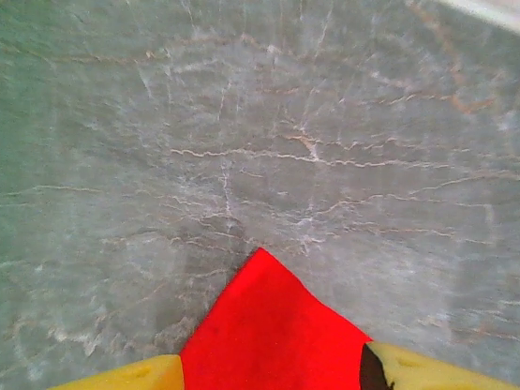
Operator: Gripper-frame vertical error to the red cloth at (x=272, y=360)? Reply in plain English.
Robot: You'd move 2.4 inches down.
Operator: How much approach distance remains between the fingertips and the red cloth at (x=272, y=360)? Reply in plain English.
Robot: I'd say 2.4 inches.
